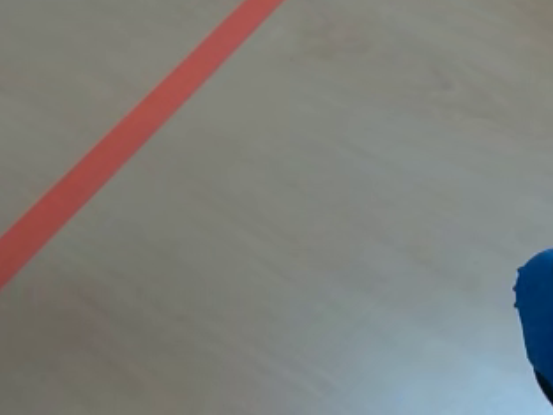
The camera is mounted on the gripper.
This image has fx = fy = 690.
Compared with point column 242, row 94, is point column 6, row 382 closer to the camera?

yes

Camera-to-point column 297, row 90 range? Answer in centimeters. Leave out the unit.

41.1

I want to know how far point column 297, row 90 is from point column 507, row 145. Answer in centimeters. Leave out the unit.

12.6

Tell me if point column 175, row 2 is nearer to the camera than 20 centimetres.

no

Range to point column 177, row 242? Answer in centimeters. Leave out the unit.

34.6

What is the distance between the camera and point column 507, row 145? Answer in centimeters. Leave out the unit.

39.6

